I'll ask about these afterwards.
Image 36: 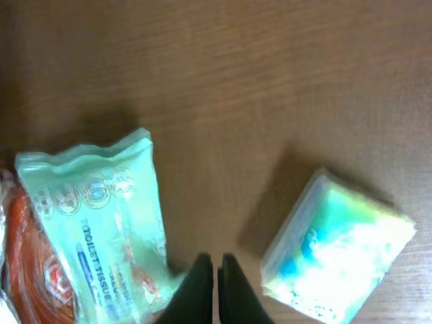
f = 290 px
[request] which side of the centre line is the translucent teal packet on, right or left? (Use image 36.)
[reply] right
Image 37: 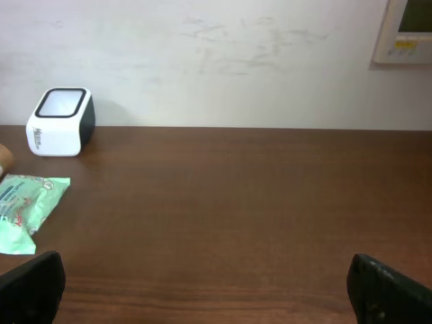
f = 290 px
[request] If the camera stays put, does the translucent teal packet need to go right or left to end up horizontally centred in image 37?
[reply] right
